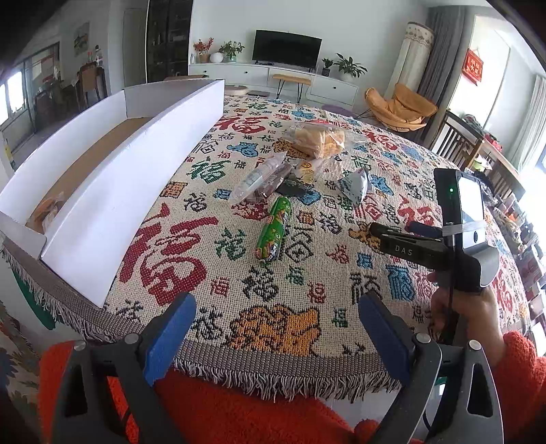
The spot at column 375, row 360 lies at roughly 164 mm from the camera.
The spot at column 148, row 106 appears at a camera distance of 402 mm.
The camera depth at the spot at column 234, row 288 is 197 mm.
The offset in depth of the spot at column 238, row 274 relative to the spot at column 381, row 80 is -1825 mm.
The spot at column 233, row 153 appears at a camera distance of 344 mm.
